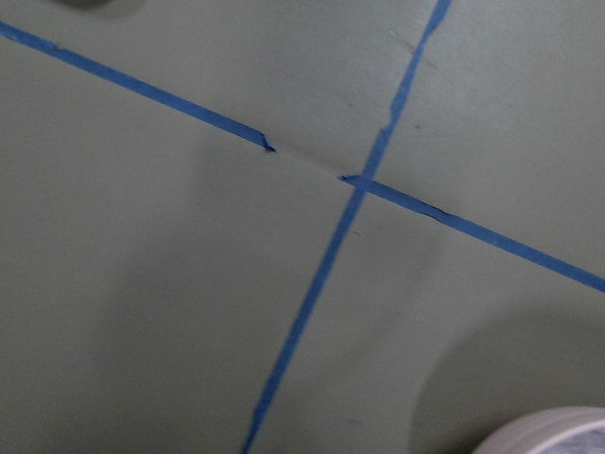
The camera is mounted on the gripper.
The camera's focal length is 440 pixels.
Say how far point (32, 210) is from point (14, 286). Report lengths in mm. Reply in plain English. From point (32, 210) to point (14, 286) it is 59 mm.
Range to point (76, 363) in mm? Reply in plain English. The distance between the lens and point (76, 363) is 332 mm.
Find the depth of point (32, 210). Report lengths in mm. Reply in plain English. The estimated depth of point (32, 210) from the camera is 335 mm.
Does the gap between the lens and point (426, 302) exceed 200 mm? yes
